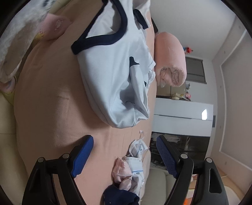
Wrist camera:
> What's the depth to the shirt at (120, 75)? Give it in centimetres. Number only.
11.9
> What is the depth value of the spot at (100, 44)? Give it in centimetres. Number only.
7.6
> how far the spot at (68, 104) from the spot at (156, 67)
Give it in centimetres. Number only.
104.8
